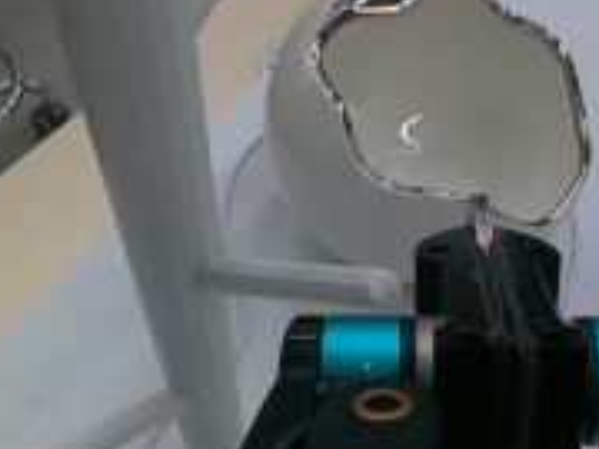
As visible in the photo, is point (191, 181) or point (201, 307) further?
point (201, 307)

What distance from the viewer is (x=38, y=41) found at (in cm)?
150.5

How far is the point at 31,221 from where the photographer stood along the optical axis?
373mm

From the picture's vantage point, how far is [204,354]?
0.182 metres

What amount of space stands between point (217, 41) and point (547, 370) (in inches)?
16.74

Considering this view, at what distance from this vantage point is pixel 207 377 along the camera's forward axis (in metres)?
0.191

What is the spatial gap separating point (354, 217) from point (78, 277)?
13.7 centimetres

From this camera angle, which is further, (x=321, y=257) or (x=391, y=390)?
(x=321, y=257)

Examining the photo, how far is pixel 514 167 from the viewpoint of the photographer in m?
0.317

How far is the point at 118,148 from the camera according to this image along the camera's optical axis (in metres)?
0.132

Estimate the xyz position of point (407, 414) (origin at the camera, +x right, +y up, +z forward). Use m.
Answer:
(0.011, -0.018, 0.069)

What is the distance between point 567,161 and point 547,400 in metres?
0.236

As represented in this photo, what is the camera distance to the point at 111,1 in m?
0.110

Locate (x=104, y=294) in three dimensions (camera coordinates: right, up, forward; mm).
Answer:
(-81, -30, 323)

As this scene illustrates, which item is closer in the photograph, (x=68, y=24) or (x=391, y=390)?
(x=391, y=390)

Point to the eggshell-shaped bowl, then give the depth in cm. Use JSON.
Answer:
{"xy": [447, 108], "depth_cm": 32.8}

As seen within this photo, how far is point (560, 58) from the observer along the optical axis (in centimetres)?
30.5
